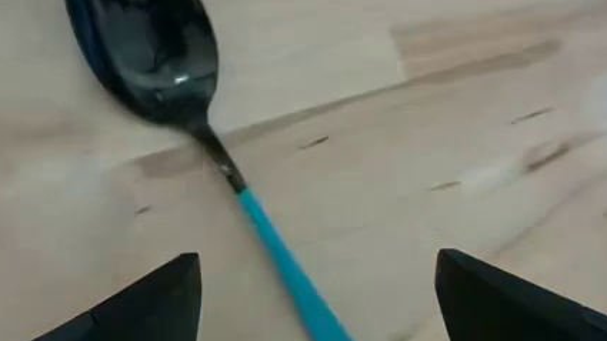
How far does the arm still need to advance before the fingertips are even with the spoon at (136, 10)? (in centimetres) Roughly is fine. around 5 centimetres
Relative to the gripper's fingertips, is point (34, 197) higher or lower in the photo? higher
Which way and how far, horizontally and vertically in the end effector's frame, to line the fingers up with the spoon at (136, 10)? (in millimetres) left 52 millimetres, up 59 millimetres
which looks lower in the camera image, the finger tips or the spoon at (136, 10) the finger tips
